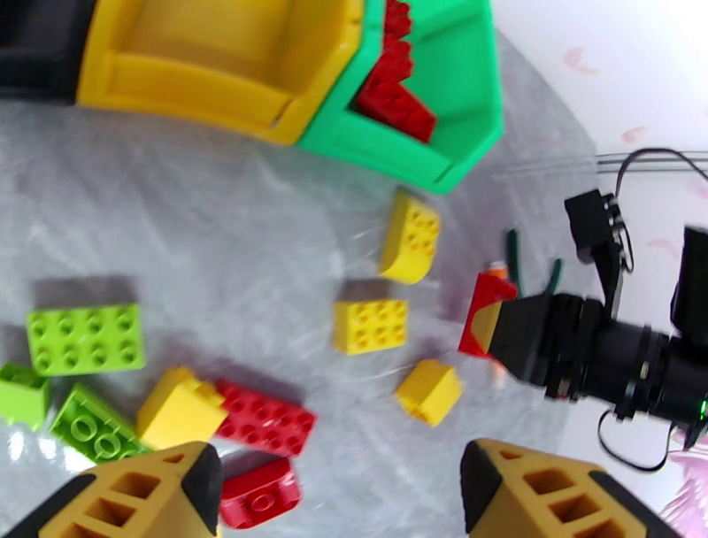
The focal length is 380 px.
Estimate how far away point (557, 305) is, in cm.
20.8
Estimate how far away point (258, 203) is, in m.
0.211
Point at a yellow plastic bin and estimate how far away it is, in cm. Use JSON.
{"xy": [251, 68], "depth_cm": 19.6}
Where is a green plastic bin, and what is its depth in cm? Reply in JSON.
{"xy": [456, 68], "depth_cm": 23.8}
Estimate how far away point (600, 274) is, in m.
0.215
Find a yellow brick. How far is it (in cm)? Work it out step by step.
Location: (414, 228)
Edge pixels: (402, 281), (420, 202)
Apparent size = √((420 − 402)² + (281 − 202)²) = 81 px
Real size ≈ 5.8 cm
Depth = focal length × real size ÷ apparent size = 380 × 5.8 ÷ 81 = 27.2 cm
